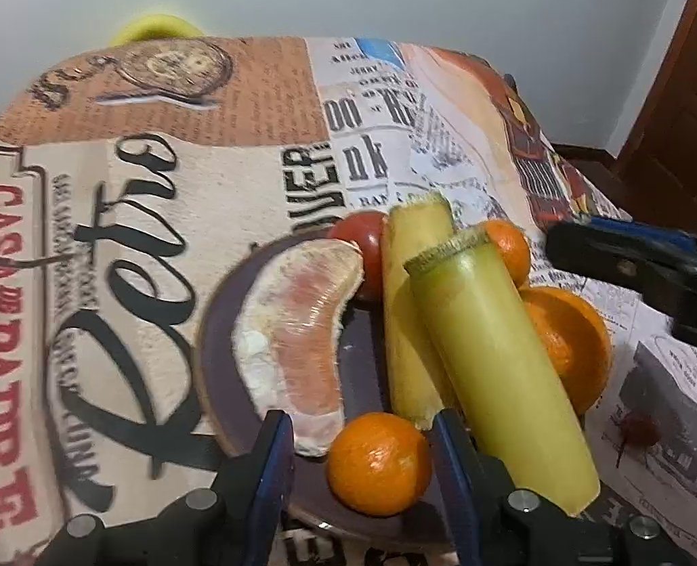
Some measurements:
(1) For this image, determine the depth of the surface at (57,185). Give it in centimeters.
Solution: It's roughly 26 cm from the lens.
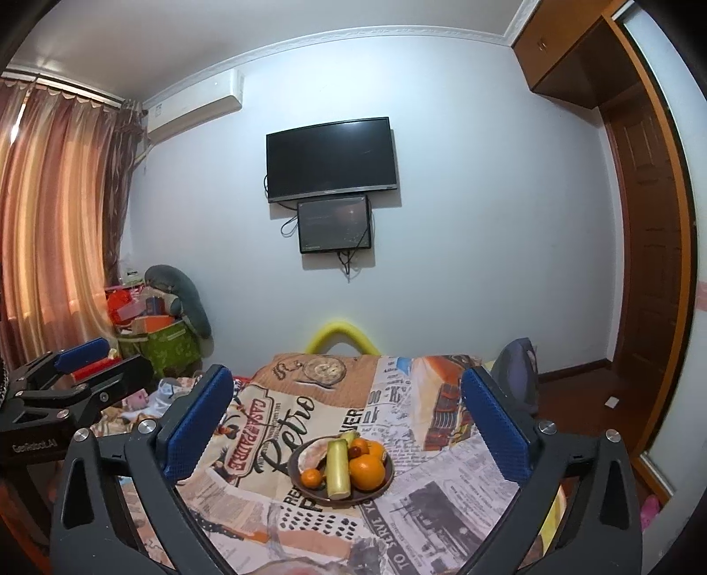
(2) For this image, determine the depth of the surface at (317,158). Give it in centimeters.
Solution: It's roughly 137 cm from the lens.
